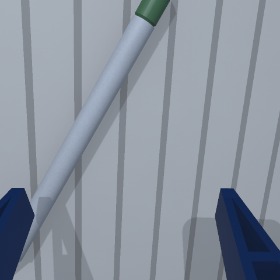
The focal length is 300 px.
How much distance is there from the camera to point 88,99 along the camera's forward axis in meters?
0.110

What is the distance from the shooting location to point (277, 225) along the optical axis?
0.486 feet

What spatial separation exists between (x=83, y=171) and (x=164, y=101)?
0.044m

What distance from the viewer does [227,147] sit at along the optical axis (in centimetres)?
13.2

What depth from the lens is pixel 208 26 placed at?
11.5 cm

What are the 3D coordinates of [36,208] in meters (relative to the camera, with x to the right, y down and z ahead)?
(-0.041, 0.027, 0.116)

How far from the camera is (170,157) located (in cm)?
12.9

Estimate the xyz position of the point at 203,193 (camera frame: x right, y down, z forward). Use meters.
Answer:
(0.030, 0.025, 0.136)

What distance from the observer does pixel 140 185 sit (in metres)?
0.130

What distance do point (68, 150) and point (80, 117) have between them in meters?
0.013

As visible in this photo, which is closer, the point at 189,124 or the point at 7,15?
the point at 7,15

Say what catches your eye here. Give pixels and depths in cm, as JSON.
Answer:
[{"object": "pen", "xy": [94, 111], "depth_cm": 10.9}]

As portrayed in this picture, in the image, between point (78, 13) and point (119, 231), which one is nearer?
point (78, 13)

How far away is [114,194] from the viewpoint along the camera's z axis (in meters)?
0.129

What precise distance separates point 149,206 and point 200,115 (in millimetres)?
47

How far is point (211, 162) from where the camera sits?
132 mm
